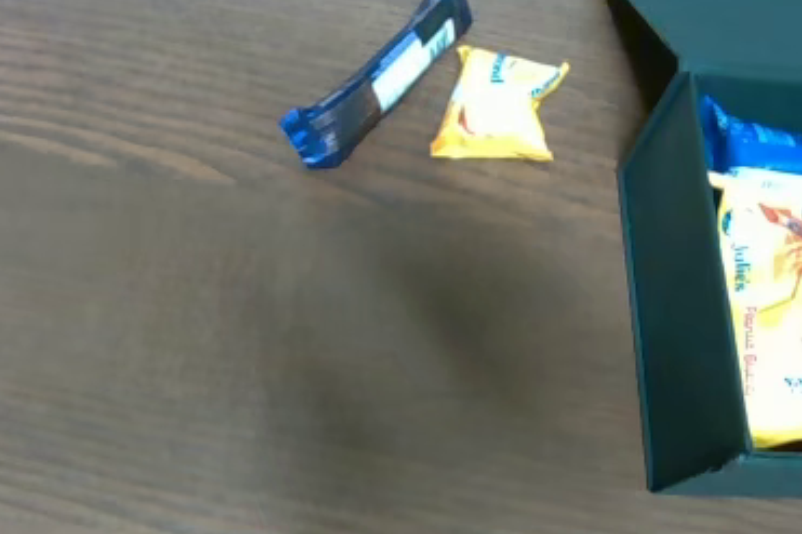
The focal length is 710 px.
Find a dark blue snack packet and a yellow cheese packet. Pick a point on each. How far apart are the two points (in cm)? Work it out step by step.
Dark blue snack packet: at (323, 126), depth ≈ 35.4 cm
Yellow cheese packet: at (491, 126), depth ≈ 36.5 cm
Offset across the image ≈ 8.7 cm
Depth offset = 36.5 − 35.4 = 1.1 cm
Total distance = √(offset across the image² + depth offset²) = √(8.7² + 1.1²) = 8.8 cm
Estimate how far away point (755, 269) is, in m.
0.289
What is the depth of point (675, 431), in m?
0.308
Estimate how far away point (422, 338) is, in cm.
34.6
